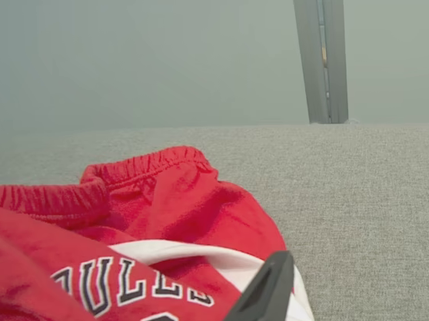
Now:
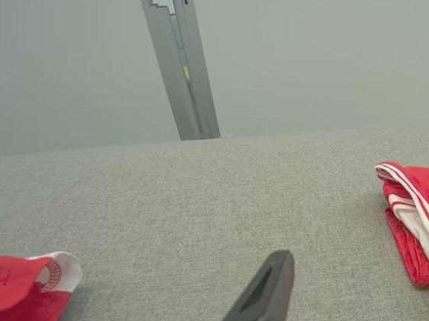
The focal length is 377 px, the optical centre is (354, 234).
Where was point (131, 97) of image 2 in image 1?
[266, 74]
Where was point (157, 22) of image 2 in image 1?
out of view
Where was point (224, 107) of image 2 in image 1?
[356, 88]
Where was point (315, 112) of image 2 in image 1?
out of view
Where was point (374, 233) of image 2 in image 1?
out of view
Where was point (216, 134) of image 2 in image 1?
[344, 116]
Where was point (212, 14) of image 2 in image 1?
out of view
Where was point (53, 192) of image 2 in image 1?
hidden
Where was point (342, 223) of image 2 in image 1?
out of view
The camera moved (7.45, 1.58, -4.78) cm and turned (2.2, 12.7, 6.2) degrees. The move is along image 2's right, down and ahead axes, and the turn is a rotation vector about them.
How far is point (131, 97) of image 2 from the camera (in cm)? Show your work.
Match in image 1: (266, 74)
Lens distortion: too large to triangulate
Estimated depth: about 64.3 cm
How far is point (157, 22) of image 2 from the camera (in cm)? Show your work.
Match in image 1: out of view, so can't triangulate
Estimated depth: about 58.6 cm
